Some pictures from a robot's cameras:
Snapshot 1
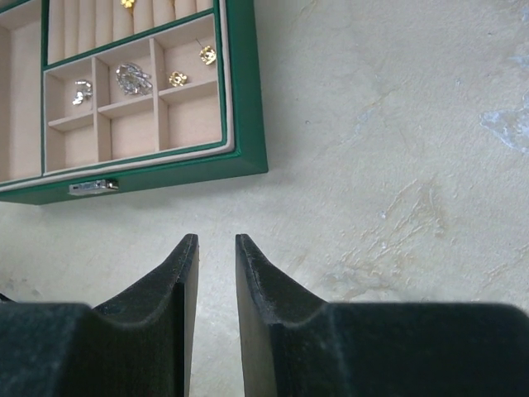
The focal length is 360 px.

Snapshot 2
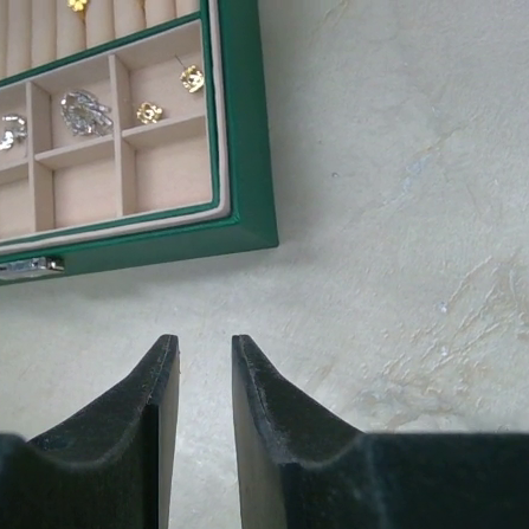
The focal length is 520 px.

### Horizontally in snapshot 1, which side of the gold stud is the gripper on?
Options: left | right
right

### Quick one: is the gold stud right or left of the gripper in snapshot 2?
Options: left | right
left

